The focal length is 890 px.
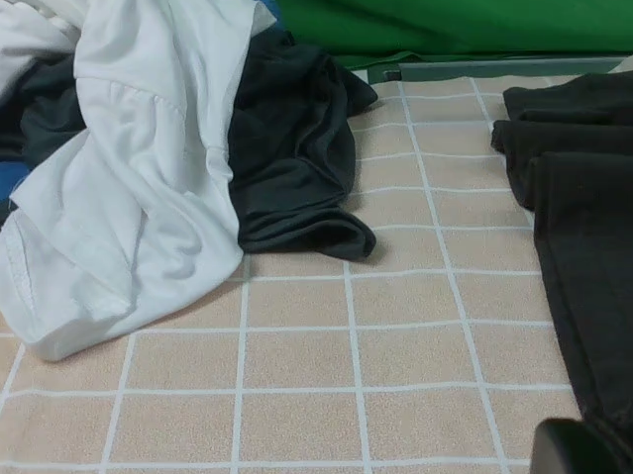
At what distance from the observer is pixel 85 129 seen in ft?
1.617

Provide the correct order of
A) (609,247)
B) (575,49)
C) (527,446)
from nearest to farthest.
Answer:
1. (527,446)
2. (609,247)
3. (575,49)

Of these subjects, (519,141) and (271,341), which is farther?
(519,141)

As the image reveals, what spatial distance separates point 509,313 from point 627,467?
298mm

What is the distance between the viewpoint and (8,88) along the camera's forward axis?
520 millimetres

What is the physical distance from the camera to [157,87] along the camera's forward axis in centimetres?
48.0

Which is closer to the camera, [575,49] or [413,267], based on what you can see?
[413,267]

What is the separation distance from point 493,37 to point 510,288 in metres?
0.289

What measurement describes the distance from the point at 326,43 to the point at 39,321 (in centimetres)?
35.1

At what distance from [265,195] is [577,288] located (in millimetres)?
165

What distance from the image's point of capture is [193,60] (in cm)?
50.5

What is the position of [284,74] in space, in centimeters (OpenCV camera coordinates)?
(-1.9, -9.5, 52.7)

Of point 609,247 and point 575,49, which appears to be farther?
point 575,49

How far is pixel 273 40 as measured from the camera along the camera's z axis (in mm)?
546

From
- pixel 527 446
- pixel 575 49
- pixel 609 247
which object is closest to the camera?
pixel 527 446

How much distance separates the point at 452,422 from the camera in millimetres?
339

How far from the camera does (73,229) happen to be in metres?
0.433

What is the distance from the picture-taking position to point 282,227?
17.53 inches

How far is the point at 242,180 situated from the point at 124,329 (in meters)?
0.125

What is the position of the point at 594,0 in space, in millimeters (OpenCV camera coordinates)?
(192, -164, 639)

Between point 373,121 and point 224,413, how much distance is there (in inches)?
10.78

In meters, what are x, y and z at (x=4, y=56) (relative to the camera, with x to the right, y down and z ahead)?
(-0.182, -0.105, 0.516)

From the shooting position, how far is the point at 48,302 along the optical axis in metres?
0.397
